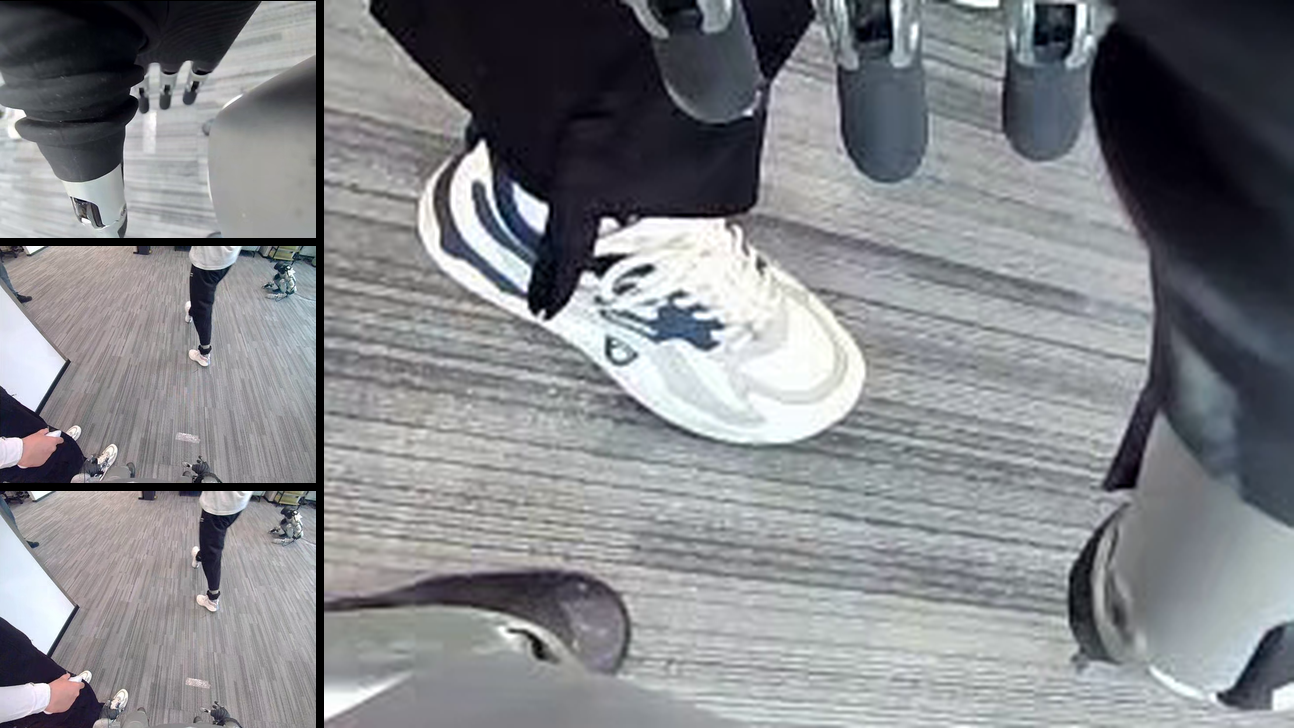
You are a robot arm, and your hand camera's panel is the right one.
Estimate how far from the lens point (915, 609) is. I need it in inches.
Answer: 25.4 inches
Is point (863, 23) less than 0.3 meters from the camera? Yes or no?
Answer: yes
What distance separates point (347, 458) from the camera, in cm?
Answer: 58.9 centimeters
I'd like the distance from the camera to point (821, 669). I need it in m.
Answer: 0.626 meters
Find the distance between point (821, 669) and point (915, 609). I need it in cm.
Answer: 6.5 centimeters
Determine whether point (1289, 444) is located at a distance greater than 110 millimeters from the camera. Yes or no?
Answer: no
